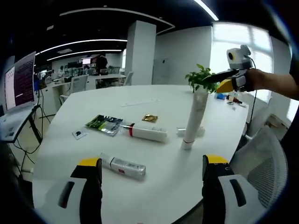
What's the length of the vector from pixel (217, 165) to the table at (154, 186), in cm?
17.1 cm.
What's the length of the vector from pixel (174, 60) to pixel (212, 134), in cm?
326.8 cm.
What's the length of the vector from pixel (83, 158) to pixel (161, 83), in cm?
381.8 cm.
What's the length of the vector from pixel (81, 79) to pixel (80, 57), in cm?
517.6 cm.
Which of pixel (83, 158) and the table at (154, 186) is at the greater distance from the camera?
Pixel (83, 158).
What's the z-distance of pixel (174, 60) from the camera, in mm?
3021 mm.
